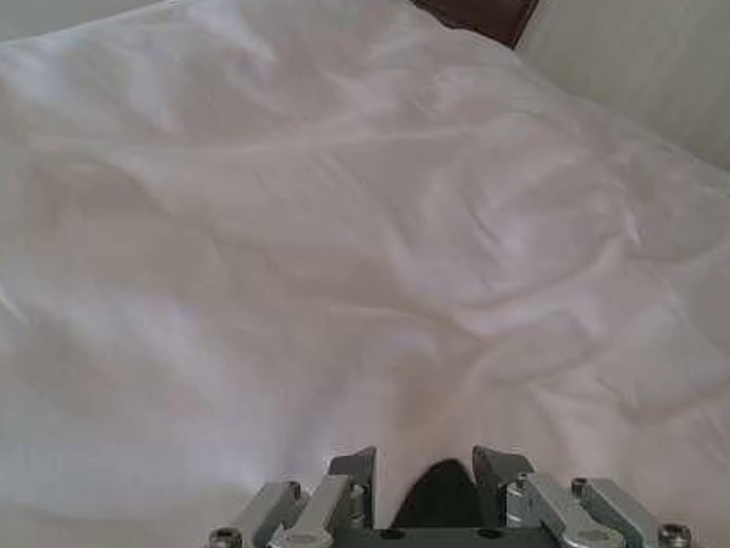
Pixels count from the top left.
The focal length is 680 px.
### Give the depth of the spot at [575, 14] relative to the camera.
About 315.5 centimetres from the camera.

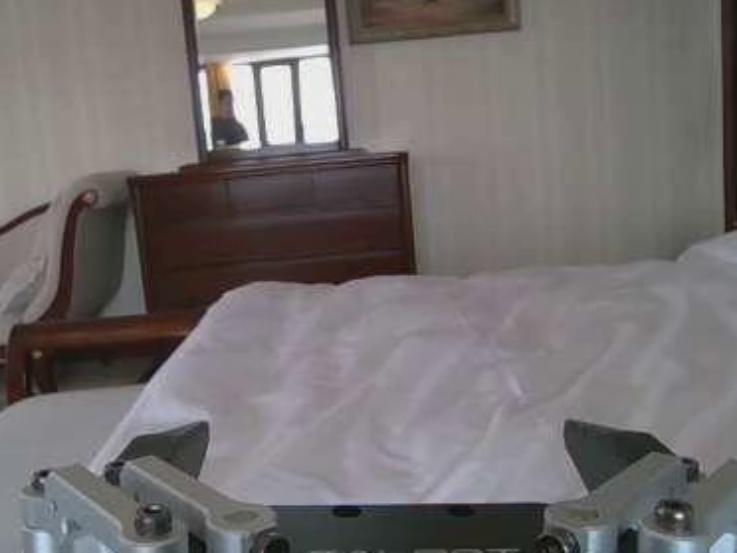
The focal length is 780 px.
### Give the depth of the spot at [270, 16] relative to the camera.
About 354.3 centimetres from the camera.

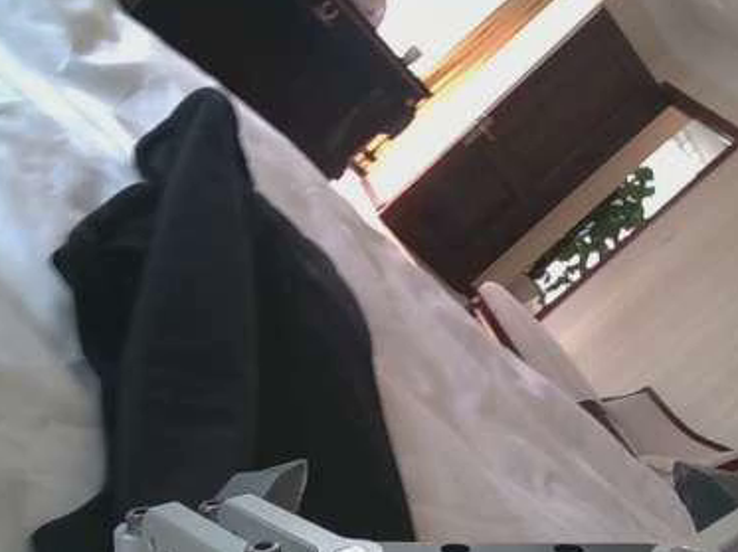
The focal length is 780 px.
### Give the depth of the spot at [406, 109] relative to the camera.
About 366.7 centimetres from the camera.

